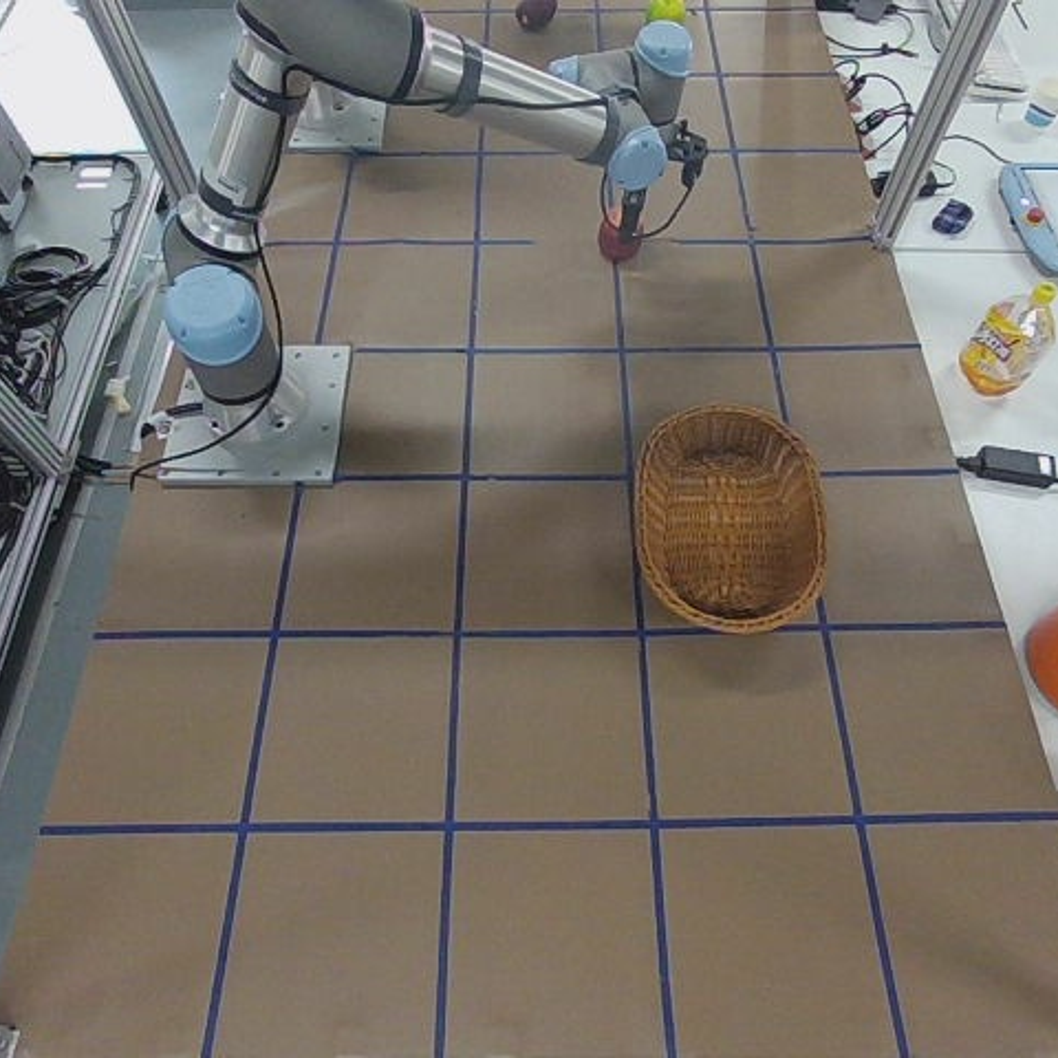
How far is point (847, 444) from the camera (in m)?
1.204
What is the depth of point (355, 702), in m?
1.021
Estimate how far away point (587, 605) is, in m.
1.079
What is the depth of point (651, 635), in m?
1.058
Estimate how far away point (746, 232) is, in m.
1.425
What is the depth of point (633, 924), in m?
0.893
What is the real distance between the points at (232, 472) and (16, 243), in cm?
173.0
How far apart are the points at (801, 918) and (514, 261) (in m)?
1.067
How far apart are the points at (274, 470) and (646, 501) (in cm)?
53.8
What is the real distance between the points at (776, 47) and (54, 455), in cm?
188.1
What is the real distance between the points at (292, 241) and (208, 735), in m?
0.860
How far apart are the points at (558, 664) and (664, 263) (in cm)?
74.2
